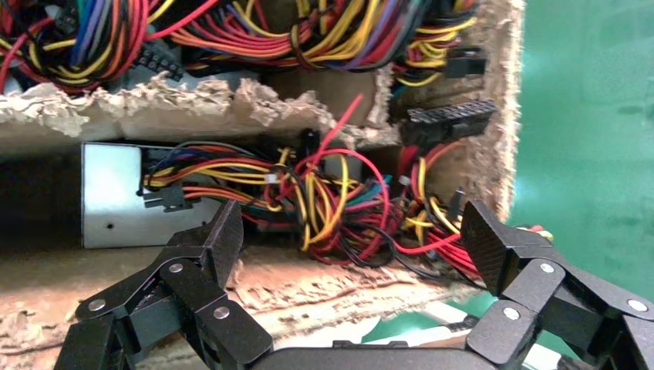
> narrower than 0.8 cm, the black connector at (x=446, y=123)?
Nope.
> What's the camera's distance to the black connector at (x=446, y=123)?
16.9 cm.
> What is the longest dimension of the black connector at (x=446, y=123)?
4.7 cm.
